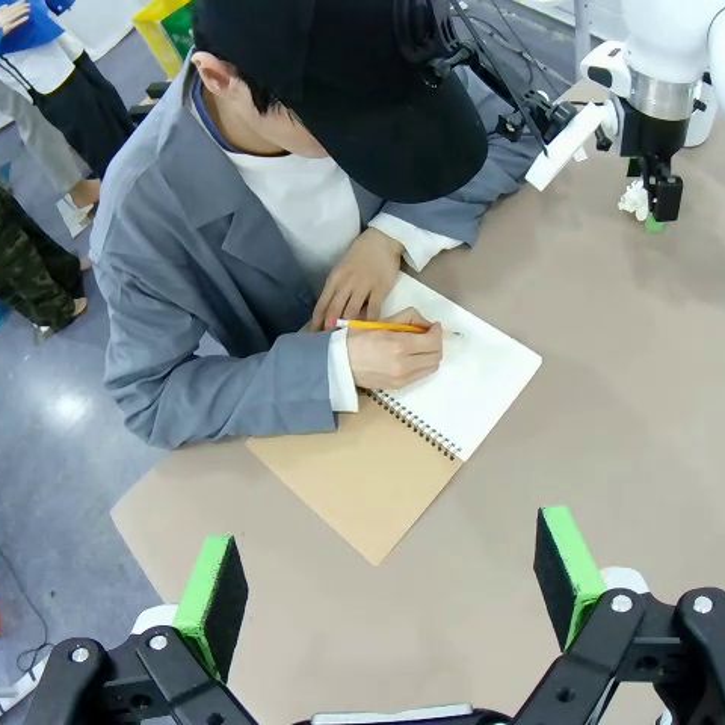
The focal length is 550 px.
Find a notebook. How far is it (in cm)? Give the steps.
Position in the image: (369, 476)
Edges: (310, 506), (478, 318)
Span in pixels = sqrt((478 - 310)^2 + (506 - 318)^2) = 252 px
Actual span ≈ 27.8 cm
Depth = focal length * actual span / span in pixels = 550 * 27.8 / 252 = 60.7 cm
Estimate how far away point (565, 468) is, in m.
0.516
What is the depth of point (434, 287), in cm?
63.4
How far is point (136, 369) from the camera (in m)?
0.573
